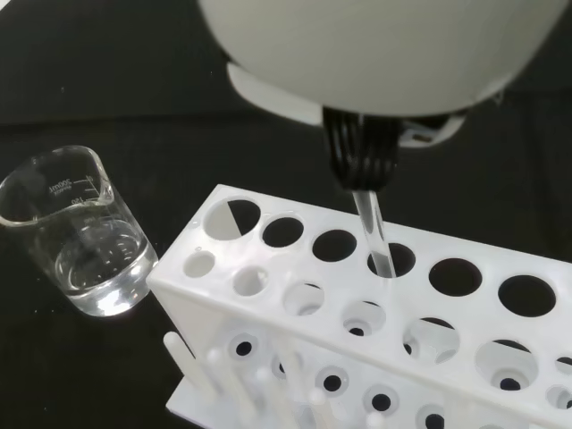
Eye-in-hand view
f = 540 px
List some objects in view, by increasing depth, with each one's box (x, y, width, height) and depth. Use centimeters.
- white test tube rack: [147, 186, 425, 243]; 24.0 cm
- glass beaker: [0, 146, 157, 170]; 37.3 cm

